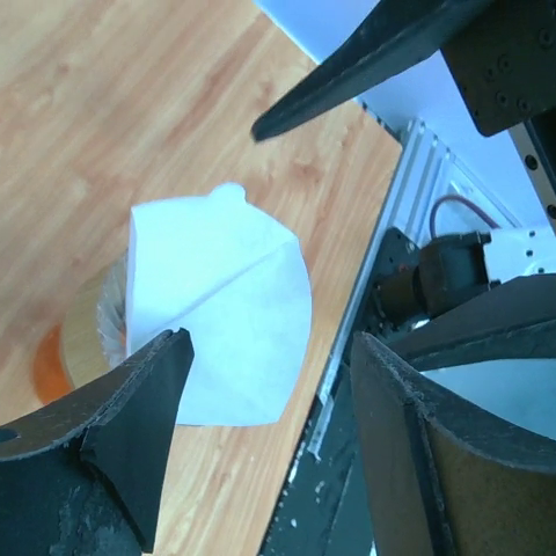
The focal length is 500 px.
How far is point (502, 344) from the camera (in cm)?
14.8
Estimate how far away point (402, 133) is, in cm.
75.2
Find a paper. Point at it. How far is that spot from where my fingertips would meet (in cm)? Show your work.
Where the fingertips would meet: at (264, 341), depth ≈ 14.9 cm
Paper: at (218, 275), depth ≈ 21.8 cm
Ahead = object depth − fingertip depth = 21.8 − 14.9 = 6.9 cm
Right of the fingertips ≈ -2.1 cm
Down from the fingertips ≈ -2.1 cm
Straight-line distance = √(ahead² + right² + down²) = √(6.9² + (-2.1)² + (-2.1)²) = 7.5 cm
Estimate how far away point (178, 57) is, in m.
0.526
